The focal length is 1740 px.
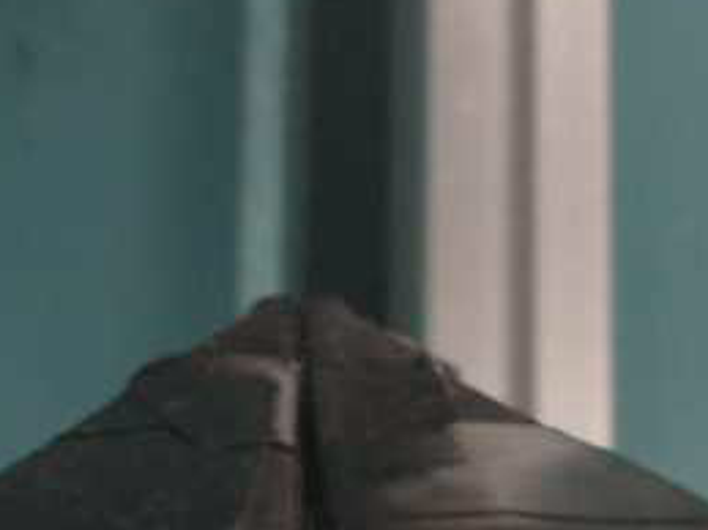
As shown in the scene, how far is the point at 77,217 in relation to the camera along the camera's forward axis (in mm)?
338

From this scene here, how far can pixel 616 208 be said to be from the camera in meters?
0.346

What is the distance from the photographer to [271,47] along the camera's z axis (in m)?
0.343

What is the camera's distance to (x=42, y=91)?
1.118 ft

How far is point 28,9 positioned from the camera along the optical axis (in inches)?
13.49

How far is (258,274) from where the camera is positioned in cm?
33.9

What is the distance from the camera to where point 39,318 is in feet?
1.100

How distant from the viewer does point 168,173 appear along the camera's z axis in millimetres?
340
